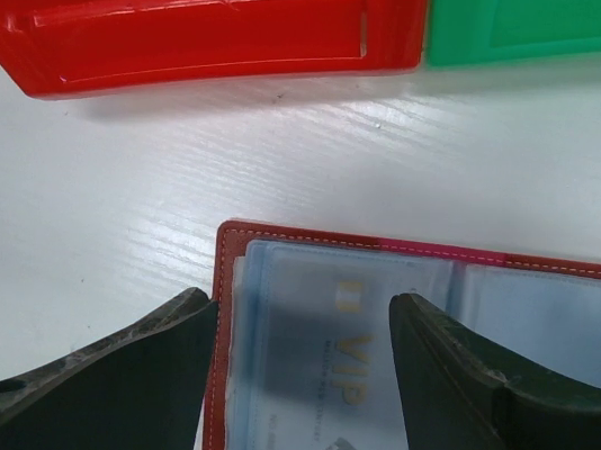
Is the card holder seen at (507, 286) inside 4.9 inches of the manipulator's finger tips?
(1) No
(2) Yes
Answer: (2)
